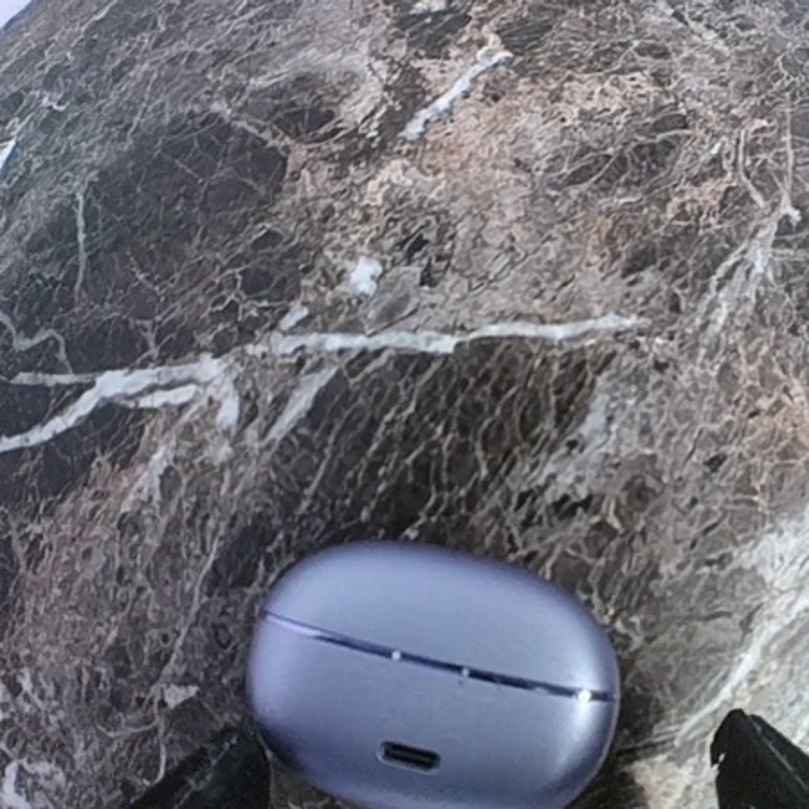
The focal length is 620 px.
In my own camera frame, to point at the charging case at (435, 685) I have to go up.
